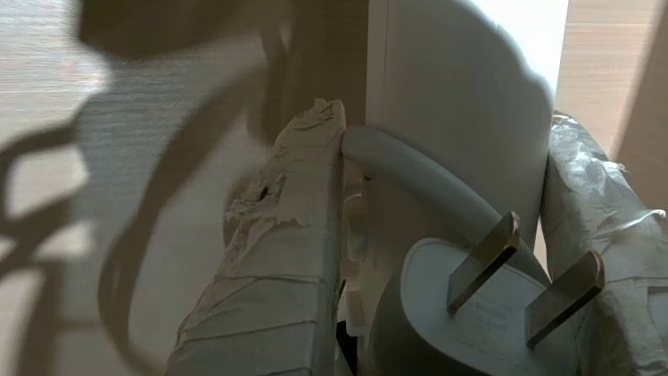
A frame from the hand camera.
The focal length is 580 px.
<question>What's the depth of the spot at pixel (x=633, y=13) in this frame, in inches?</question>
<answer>6.7in.</answer>
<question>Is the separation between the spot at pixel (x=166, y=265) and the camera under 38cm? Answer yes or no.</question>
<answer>Yes.</answer>
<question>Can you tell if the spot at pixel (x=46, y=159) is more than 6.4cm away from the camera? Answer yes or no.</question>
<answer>Yes.</answer>
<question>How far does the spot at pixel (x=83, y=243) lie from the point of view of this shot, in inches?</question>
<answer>6.1in.</answer>
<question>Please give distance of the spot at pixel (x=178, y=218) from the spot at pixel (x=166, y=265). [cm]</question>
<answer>1.5cm.</answer>
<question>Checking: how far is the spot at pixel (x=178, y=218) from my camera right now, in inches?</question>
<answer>6.3in.</answer>
